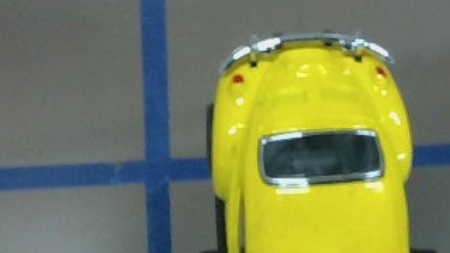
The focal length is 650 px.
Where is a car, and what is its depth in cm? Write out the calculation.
Position in the image: (311, 148)
Endpoints: (224, 212), (407, 211)
Size in pixels = √((407 − 224)² + (212 − 211)²) = 183 px
Physical size ≈ 4.1 cm
Depth = focal length × physical size / size in pixels = 650 × 4.1 / 183 = 14.6 cm
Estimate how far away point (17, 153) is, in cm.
26.3
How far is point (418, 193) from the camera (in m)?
0.28
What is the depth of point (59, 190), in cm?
26.7
